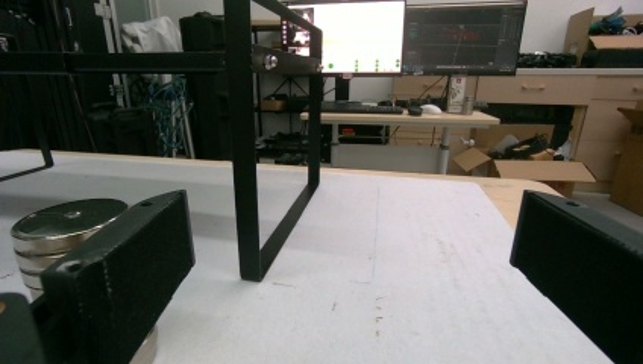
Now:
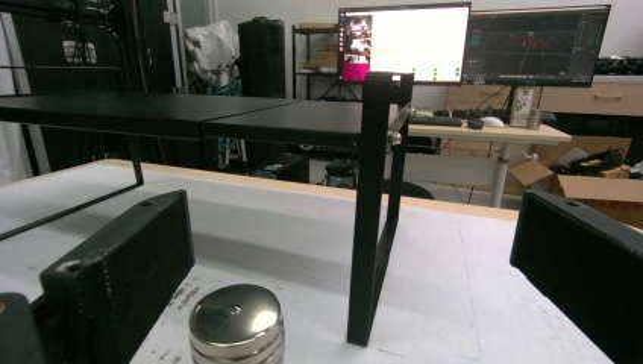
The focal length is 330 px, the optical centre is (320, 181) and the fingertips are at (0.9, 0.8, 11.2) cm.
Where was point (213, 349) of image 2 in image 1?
[31, 243]
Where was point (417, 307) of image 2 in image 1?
[321, 247]
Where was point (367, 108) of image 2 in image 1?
[229, 20]
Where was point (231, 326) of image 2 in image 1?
[60, 224]
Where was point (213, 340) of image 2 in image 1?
[33, 234]
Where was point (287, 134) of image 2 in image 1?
[162, 59]
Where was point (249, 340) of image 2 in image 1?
[83, 231]
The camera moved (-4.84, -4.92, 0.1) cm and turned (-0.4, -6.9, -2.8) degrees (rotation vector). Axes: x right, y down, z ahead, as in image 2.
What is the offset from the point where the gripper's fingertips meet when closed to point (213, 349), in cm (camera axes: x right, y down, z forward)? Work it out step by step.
Same point in image 1: (31, 243)
Lens distortion: small
Corrected for the turn = (31, 243) rotated by (0.4, 6.9, 2.8) degrees = (93, 223)
Shift in y = 223 - 349 = -126 px
Pixels from centre = 223 - 181 = 42 px
Depth = (focal length * move down - pixels from centre * move ahead) / shift = (330 * (-4.92) - 42 * 0.1) / (-126) = (-1623.6 - 4.2) / (-126) = -1627.8 / (-126) = 12.9 cm
Right of the camera = (x - centre x) * depth / focal length = (213 - 320) * 12.9 / 330 = -4.2 cm
Down from the camera = (y - centre y) * depth / focal length = (349 - 181) * 12.9 / 330 = 6.6 cm
Offset = (right, down, depth) - fingertips = (-4.2, 6.6, 12.9) - (0.9, 0.8, 11.2) = (-5.1, 5.8, 1.7) cm
Between the fingers? no
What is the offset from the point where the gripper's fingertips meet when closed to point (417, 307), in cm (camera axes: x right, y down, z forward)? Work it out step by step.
Same point in image 1: (321, 247)
Lens distortion: small
Corrected for the turn = (321, 247) rotated by (0.4, 6.9, 2.8) degrees = (358, 246)
Shift in y = 246 - 307 = -61 px
Pixels from centre = 246 - 181 = 65 px
Depth = (focal length * move down - pixels from centre * move ahead) / shift = (330 * (-4.92) - 65 * 0.1) / (-61) = (-1623.6 - 6.5) / (-61) = -1630.1 / (-61) = 26.7 cm
Right of the camera = (x - centre x) * depth / focal length = (417 - 320) * 26.7 / 330 = 7.8 cm
Down from the camera = (y - centre y) * depth / focal length = (307 - 181) * 26.7 / 330 = 10.2 cm
Offset = (right, down, depth) - fingertips = (7.8, 10.2, 26.7) - (0.9, 0.8, 11.2) = (6.9, 9.4, 15.5) cm
Between the fingers? no
